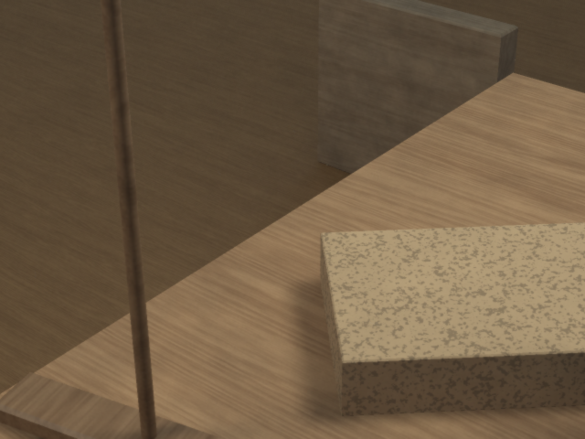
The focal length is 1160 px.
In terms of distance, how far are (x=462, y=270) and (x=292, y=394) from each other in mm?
113

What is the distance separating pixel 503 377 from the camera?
0.556 metres

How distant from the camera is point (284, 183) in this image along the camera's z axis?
237.4cm

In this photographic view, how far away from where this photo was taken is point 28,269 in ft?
6.903

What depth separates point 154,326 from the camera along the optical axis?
24.64 inches

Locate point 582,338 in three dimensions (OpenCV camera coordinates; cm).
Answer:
(13.9, 5.7, 55.9)

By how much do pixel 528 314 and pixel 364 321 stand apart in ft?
0.269

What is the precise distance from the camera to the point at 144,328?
1.639ft

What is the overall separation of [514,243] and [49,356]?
1.368 metres

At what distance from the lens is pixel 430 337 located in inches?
22.06

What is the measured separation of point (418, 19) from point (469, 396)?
1642 millimetres

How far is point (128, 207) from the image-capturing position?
46.7cm

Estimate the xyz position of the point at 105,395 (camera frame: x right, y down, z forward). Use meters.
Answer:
(-0.093, 0.088, 0.577)

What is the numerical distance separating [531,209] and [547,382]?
193mm

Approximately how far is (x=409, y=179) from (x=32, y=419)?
320mm

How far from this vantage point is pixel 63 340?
1.919 metres

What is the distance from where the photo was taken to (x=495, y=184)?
75.9 centimetres

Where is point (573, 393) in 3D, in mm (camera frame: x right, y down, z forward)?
(136, 84, 564)
